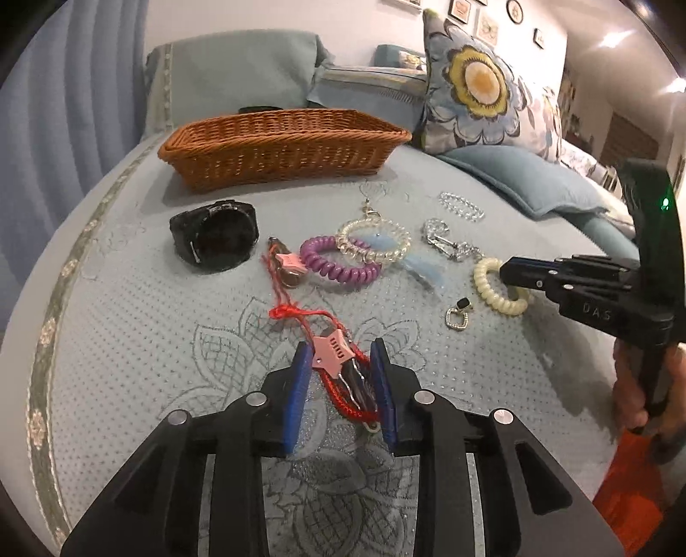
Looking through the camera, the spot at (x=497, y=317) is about 163 mm away.
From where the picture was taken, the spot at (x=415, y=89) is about 516 mm away.
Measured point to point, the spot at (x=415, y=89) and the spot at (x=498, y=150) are 268 mm apart.
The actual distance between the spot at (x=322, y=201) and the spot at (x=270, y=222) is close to 60 mm.
